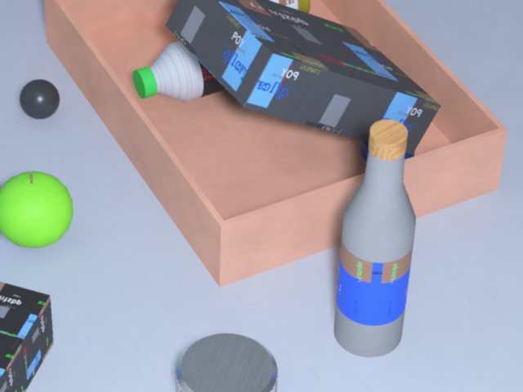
[request] What is the depth value of the bottle at (376,250)?
(A) 5.32 metres
(B) 2.75 metres
(C) 1.43 metres
(D) 0.74 metres
[reply] (C) 1.43 metres
[request] distance from camera to the ball at (39,99)?
(A) 0.45 metres
(B) 0.88 metres
(C) 1.71 metres
[reply] (C) 1.71 metres
[request] Which has more distance from the camera: the spot at pixel (363,32) or the box at (301,67)?
(A) the spot at pixel (363,32)
(B) the box at (301,67)
[reply] (A) the spot at pixel (363,32)
[request] What's the as-the-crow-flies distance from the ball at (39,99) to the spot at pixel (422,60)?
(A) 0.55 metres
(B) 0.38 metres
[reply] (B) 0.38 metres
[request] Can you tell how far the spot at pixel (420,278) is from the camera?
(A) 1.59 metres
(B) 1.12 metres
[reply] (A) 1.59 metres
